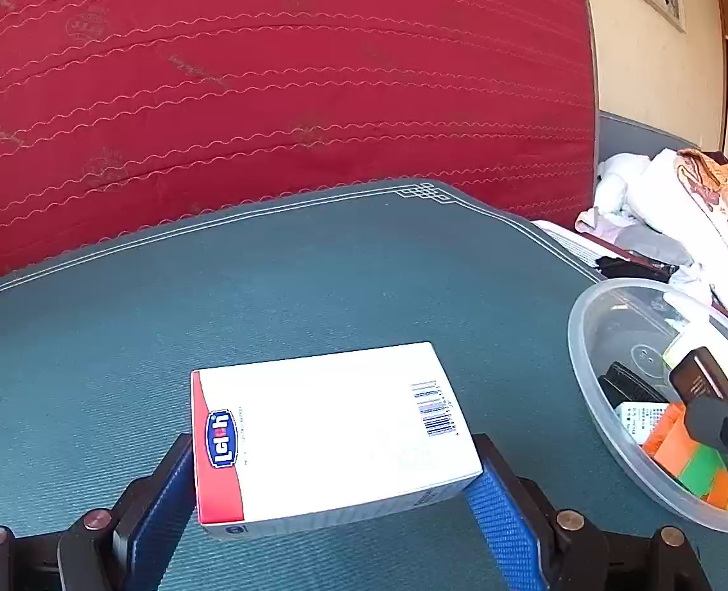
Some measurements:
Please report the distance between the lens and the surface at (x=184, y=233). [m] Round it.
0.43 metres or so.

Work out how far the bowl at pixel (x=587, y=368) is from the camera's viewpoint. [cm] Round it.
Looks like 20 centimetres.

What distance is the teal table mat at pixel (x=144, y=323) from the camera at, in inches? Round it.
The camera is 11 inches from the teal table mat at pixel (x=144, y=323).

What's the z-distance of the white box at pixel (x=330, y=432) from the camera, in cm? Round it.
It's 9 centimetres away.

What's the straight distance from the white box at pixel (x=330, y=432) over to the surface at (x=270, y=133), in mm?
About 552 millimetres apart.

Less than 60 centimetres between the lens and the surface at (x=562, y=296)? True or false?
true

